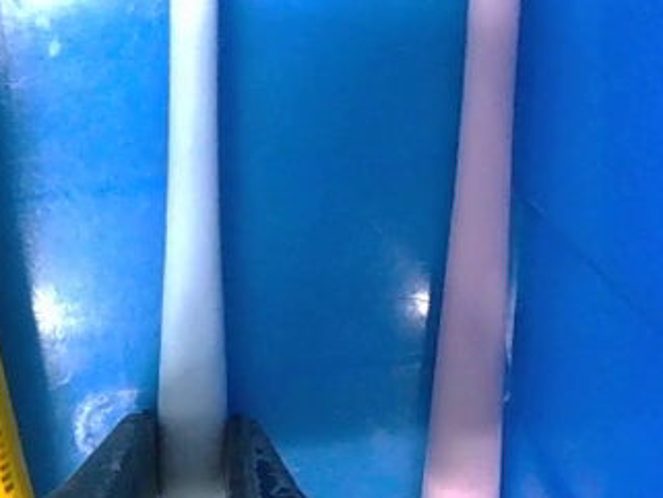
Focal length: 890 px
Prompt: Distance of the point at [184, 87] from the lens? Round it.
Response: About 12 centimeters from the camera.

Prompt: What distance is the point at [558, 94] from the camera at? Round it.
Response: That's 12 centimeters.

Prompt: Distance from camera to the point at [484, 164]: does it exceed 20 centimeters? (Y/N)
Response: N

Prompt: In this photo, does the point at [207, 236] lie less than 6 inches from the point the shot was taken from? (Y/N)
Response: Y

